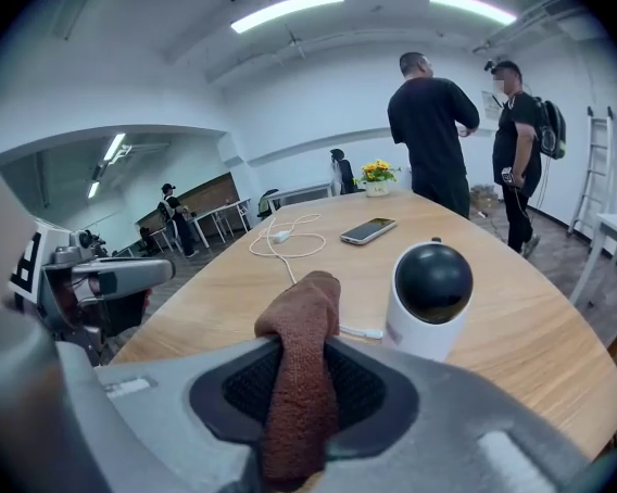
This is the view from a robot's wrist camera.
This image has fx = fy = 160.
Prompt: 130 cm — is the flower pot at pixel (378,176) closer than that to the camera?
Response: yes

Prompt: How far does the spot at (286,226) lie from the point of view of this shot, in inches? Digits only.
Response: 25.6

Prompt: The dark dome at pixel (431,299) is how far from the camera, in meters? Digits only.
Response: 0.092

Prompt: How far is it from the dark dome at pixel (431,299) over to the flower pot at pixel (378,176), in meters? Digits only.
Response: 0.774

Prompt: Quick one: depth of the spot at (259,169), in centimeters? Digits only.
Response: 311.3

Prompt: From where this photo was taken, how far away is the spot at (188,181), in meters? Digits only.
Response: 3.362

